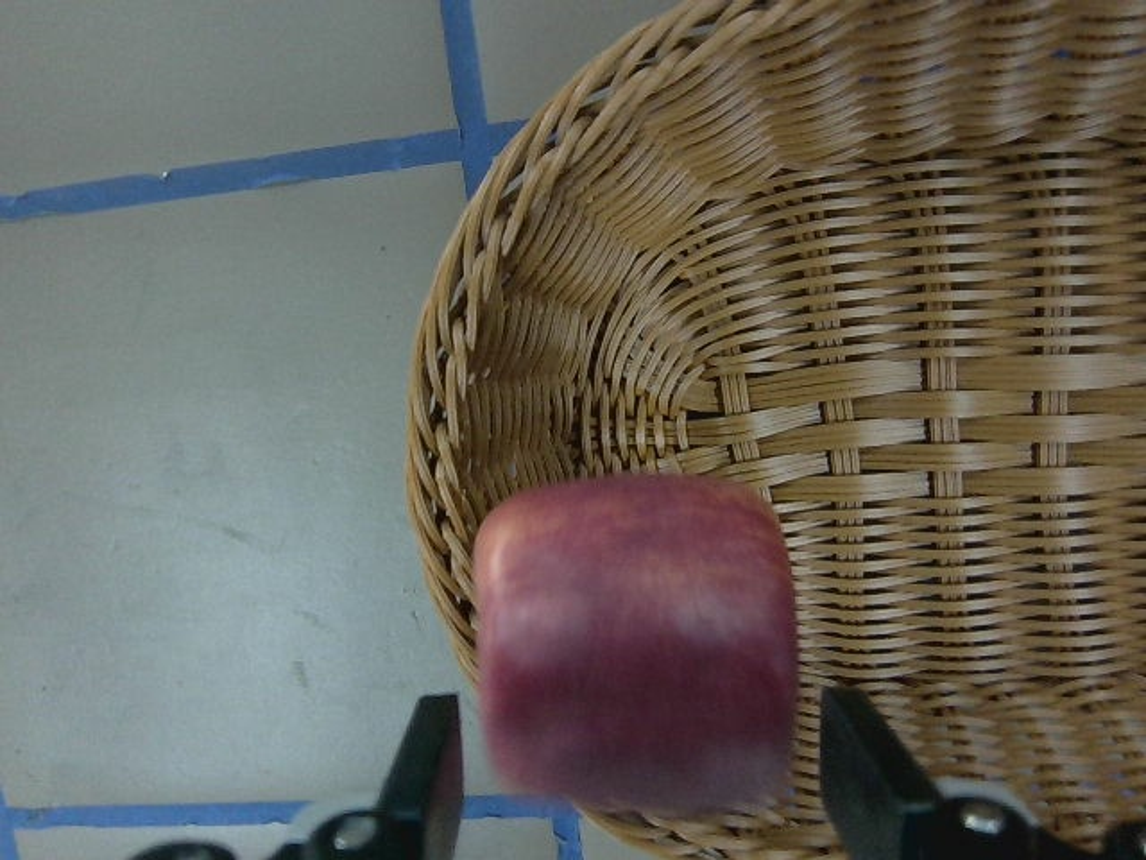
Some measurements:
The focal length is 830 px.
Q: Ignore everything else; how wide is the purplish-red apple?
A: around 2.7 inches
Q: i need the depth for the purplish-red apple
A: around 6.9 inches
